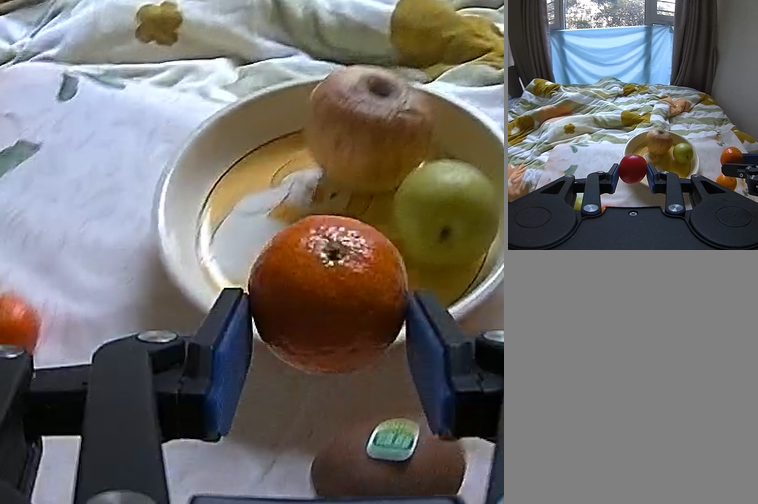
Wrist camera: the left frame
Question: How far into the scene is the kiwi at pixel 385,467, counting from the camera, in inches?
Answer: 9.8in

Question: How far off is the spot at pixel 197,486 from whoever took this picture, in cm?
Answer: 29.7cm

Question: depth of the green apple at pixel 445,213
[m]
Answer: 0.319m

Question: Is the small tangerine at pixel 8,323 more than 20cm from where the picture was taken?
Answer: Yes

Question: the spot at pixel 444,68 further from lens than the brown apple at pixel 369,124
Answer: Yes

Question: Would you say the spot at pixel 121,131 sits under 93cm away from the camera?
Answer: Yes

